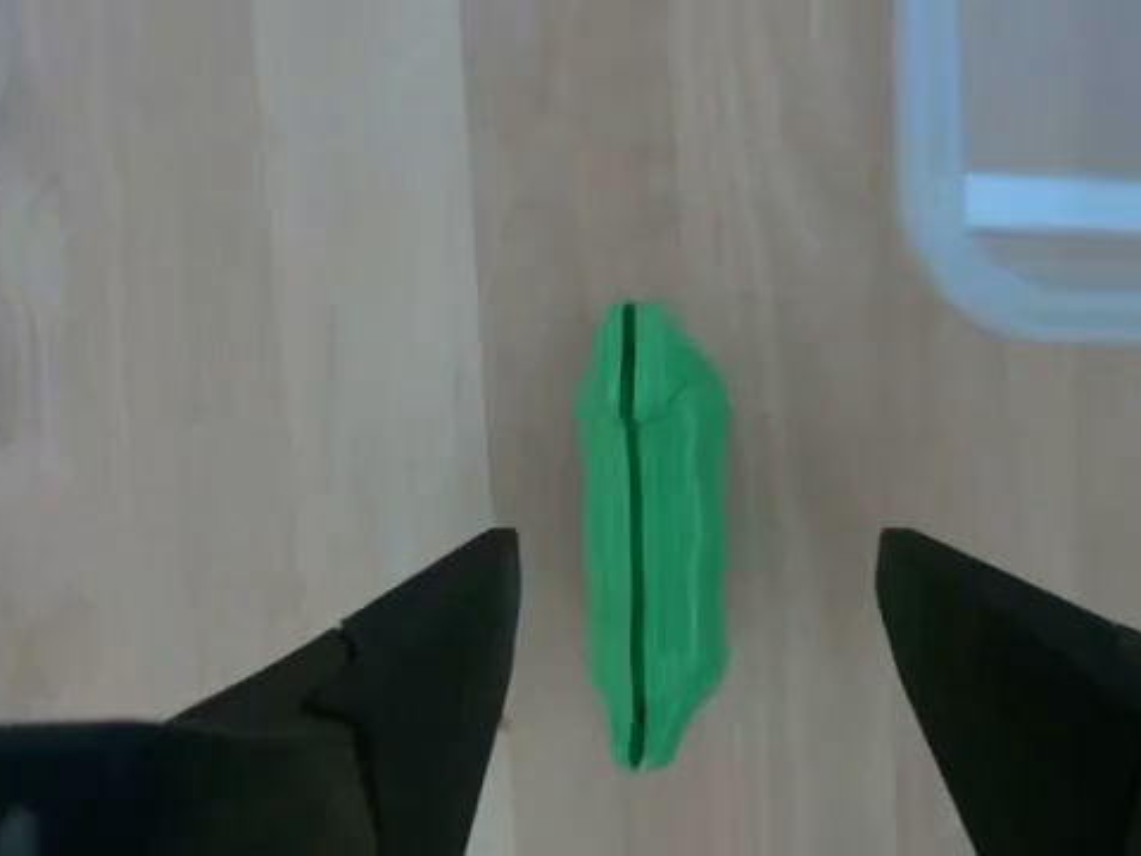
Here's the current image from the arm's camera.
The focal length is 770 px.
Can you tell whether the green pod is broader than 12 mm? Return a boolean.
true
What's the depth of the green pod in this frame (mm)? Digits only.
150
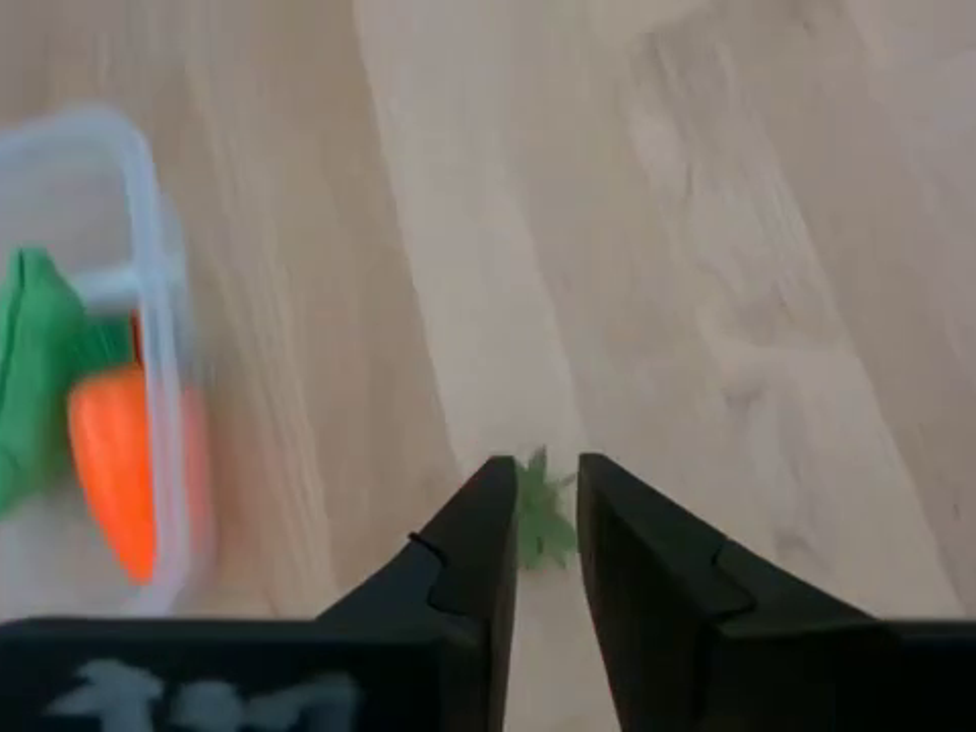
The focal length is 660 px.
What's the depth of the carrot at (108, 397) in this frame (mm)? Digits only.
210
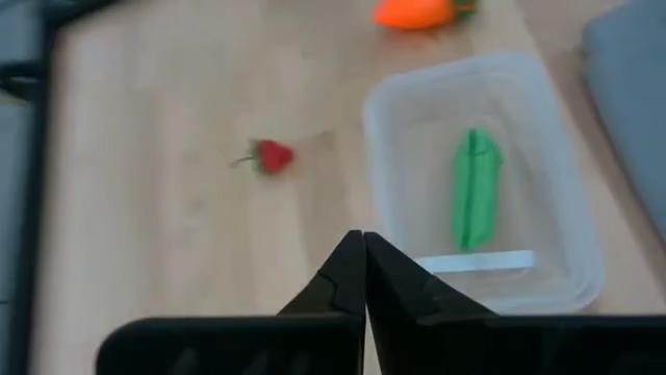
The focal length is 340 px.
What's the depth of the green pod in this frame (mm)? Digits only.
235
